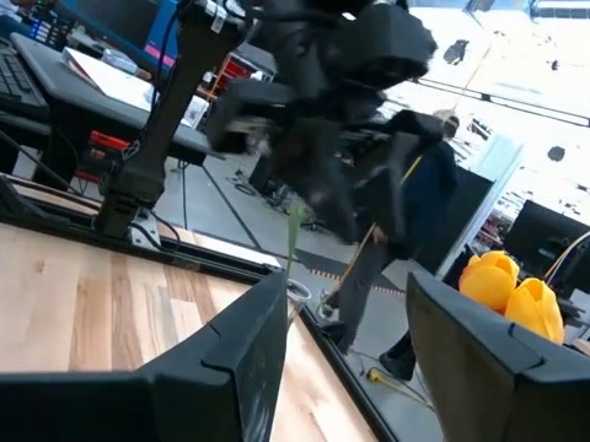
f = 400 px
> the depth at the point at <223, 186>?
A) 509 centimetres
B) 236 centimetres
A) 509 centimetres
> depth of the point at <564, 276>
A) 554 centimetres
B) 134 centimetres
C) 66 centimetres
D) 272 centimetres
D) 272 centimetres
> For the point at <188, 91> and the point at <171, 206>, which is farther from the camera?
A) the point at <171, 206>
B) the point at <188, 91>
A) the point at <171, 206>
> Is the point at <310, 271> in excess of 880 centimetres from the lens?
A) No
B) Yes
A) No
> Depth of the point at <417, 397> from the viewer?
A) 108 centimetres
B) 68 centimetres
C) 170 centimetres
D) 268 centimetres
D) 268 centimetres
> What's the camera's distance to the point at <166, 391>?
A) 4 centimetres
B) 2 centimetres
A) 4 centimetres
> If I drew a straight line from the point at <223, 186> to the point at <417, 397>, how long would it be?
A) 340 centimetres
B) 185 centimetres
A) 340 centimetres
